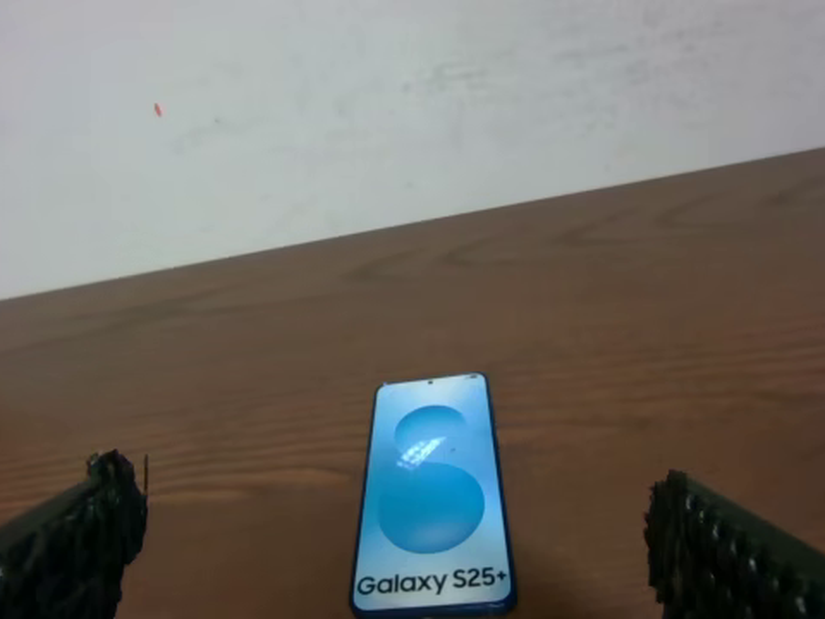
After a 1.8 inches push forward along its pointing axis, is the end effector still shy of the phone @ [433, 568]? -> Yes
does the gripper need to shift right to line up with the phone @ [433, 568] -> Yes
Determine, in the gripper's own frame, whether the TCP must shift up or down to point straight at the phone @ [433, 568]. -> Down
